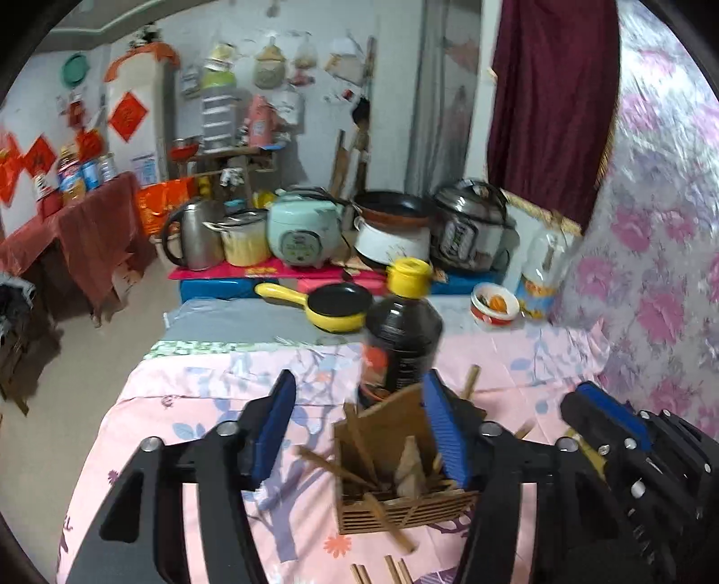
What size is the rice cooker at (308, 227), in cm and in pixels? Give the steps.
Real size ~ 21.0 cm
Opposite edges: (267, 226), (340, 229)
Size in the image = sqrt((340 - 267)**2 + (229 - 226)**2) = 73 px
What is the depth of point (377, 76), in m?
1.47
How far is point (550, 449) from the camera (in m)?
0.06
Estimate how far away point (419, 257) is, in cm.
78.1
